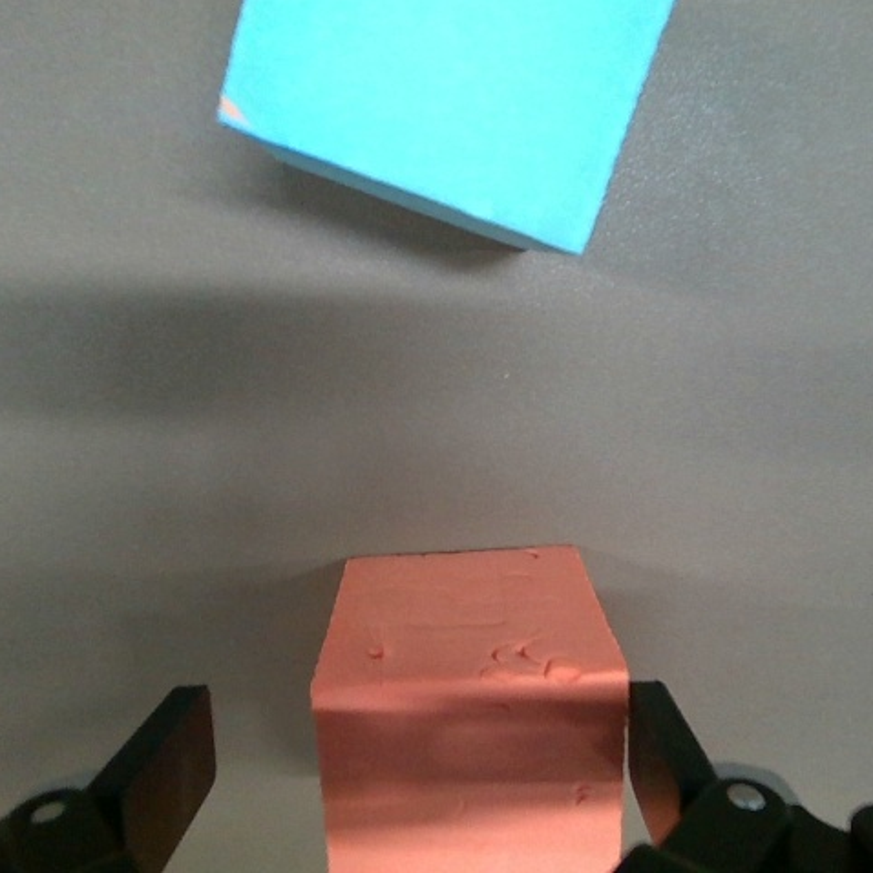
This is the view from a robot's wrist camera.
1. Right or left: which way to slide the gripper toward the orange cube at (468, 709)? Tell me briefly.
Hmm, right.
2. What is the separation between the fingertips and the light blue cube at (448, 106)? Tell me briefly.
That's about 12.4 centimetres.
